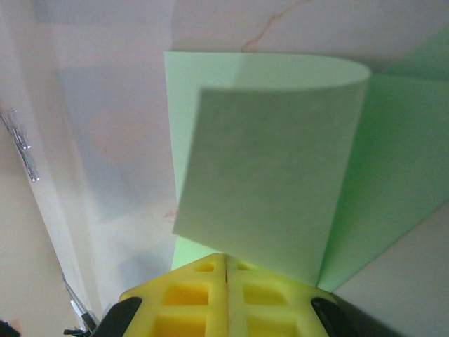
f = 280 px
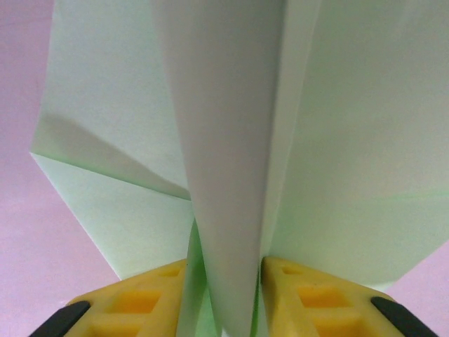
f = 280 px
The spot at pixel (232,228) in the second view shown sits 8.8 cm from the camera.
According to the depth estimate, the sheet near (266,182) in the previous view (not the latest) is 6.5 cm from the camera.
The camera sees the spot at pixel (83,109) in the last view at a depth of 7.6 cm.
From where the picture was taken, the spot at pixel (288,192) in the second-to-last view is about 6.3 cm away.
